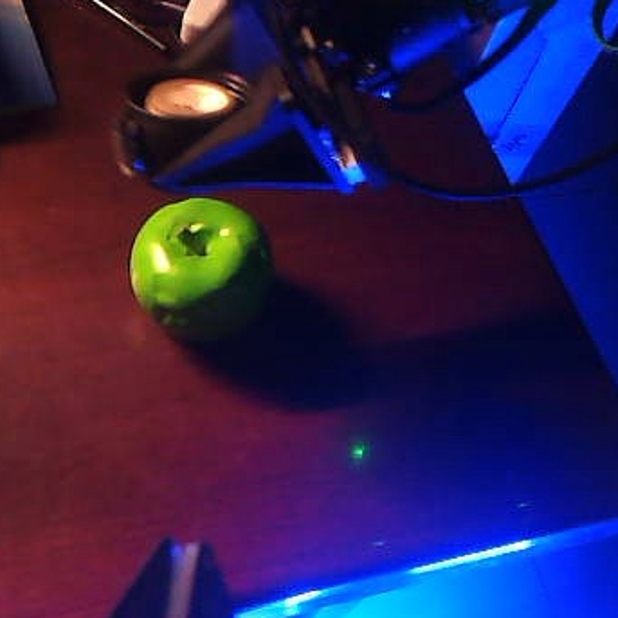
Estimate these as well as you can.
fingertips to the green apple at x=200, y=253: 351 mm
